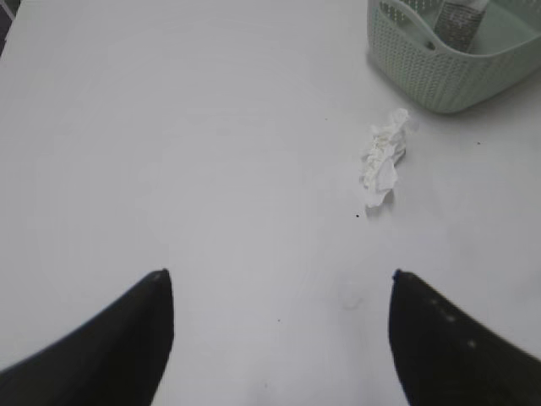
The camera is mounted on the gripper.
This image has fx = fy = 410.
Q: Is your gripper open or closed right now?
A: It is open.
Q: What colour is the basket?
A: The basket is a pale grey-green.
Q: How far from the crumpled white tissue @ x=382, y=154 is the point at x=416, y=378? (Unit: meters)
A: 0.296 m
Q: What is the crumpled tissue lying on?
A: The crumpled tissue is lying on a white surface.
